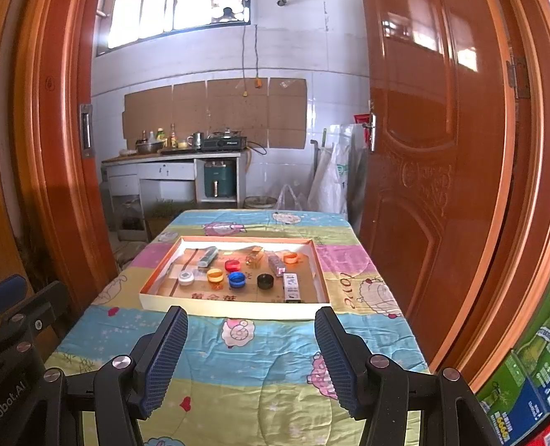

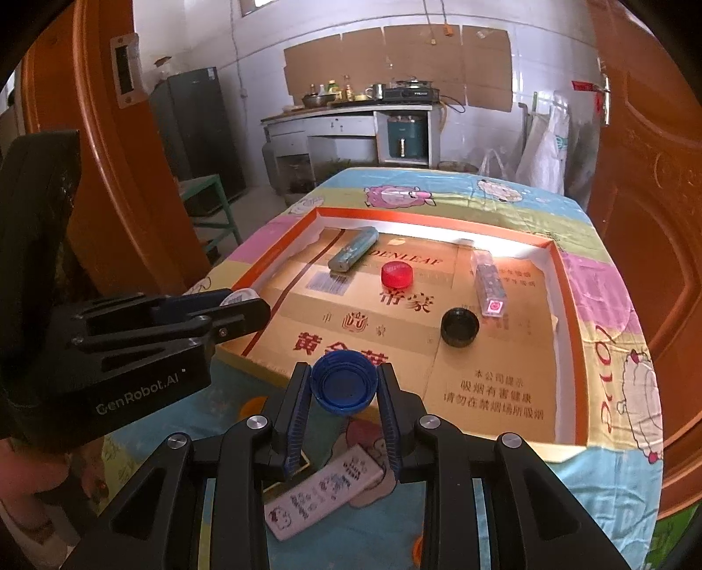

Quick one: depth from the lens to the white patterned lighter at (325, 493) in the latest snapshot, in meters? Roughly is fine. roughly 0.13 m
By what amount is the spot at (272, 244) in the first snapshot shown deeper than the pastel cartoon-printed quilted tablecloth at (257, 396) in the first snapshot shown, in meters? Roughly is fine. roughly 0.33 m
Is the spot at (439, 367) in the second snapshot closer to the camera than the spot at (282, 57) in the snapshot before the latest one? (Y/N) Y
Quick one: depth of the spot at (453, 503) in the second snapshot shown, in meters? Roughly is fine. roughly 0.04 m
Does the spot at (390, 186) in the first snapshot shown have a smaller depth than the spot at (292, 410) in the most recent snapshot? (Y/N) N
